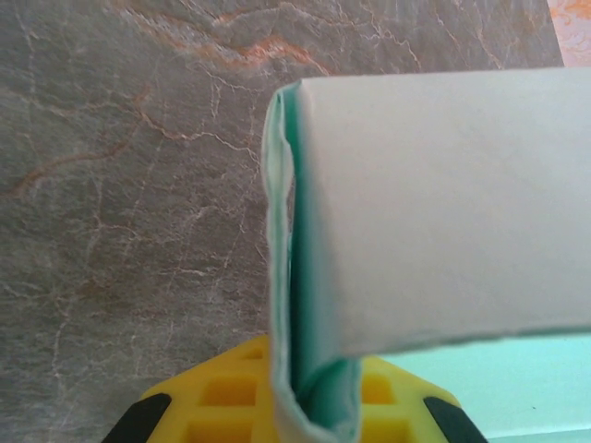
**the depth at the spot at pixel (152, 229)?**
11.0 centimetres

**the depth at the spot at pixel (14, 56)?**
8.7 centimetres

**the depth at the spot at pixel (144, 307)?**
11.0 centimetres

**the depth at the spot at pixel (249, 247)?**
13.3 centimetres

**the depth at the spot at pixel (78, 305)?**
9.9 centimetres

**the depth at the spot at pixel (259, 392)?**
6.6 centimetres

